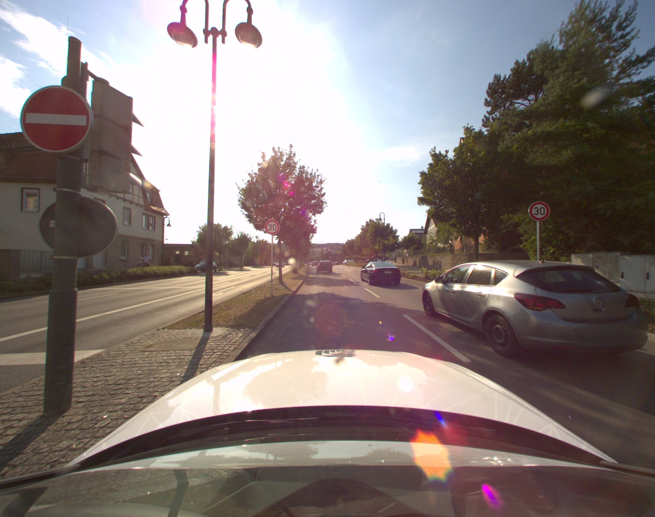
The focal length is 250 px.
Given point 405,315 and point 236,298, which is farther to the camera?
point 236,298

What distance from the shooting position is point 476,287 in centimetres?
457

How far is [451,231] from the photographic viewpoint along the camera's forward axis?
12.1 meters

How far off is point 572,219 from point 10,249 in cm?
3111

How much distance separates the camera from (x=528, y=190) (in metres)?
9.45

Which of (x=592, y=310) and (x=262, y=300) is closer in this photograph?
(x=592, y=310)

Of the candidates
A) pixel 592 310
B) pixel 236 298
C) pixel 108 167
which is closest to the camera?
pixel 108 167

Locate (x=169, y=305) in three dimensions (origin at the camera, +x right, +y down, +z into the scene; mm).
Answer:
(-5692, 1657, 8577)

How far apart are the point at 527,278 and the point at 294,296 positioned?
26.6 ft

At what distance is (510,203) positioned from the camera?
30.8 feet

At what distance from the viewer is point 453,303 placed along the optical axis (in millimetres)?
5121

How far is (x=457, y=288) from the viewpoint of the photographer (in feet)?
16.7

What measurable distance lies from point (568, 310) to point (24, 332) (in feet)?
32.9

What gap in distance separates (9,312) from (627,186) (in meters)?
20.6

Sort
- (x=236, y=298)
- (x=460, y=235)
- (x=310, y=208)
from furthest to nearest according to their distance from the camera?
(x=310, y=208)
(x=460, y=235)
(x=236, y=298)

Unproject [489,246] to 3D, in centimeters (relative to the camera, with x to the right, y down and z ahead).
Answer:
(1372, -89, 2130)

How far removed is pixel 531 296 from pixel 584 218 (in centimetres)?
910

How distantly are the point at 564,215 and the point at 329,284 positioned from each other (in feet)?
38.6

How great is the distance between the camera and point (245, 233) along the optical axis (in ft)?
162

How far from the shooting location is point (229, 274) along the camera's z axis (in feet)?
92.6

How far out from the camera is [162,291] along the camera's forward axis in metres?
12.8

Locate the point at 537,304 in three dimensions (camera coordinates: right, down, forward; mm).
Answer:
(2713, 622, 3245)

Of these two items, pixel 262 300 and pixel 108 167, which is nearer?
pixel 108 167
